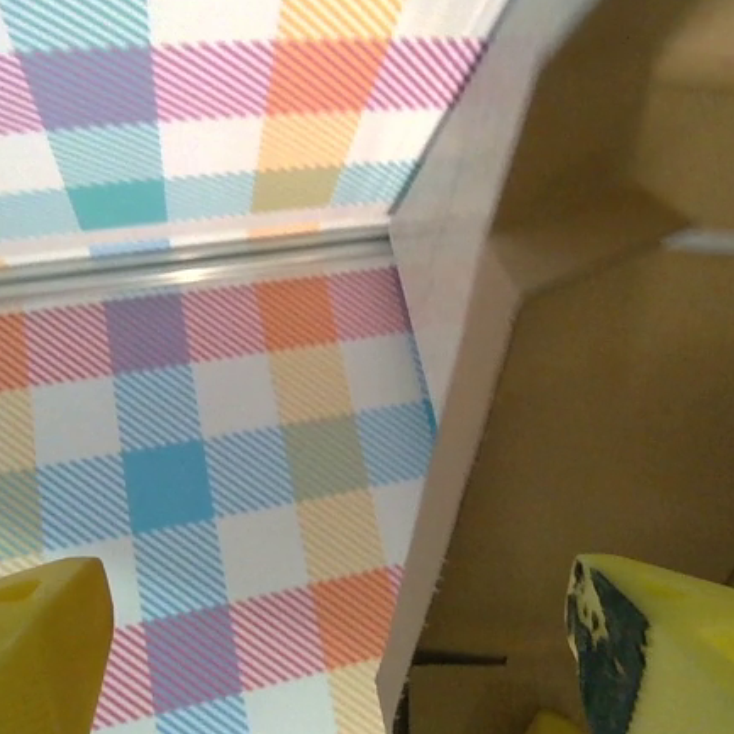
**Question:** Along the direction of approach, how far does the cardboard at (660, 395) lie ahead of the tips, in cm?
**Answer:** ~12 cm

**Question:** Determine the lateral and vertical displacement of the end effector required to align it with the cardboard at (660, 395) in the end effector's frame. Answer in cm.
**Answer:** 11 cm to the right, then 4 cm down

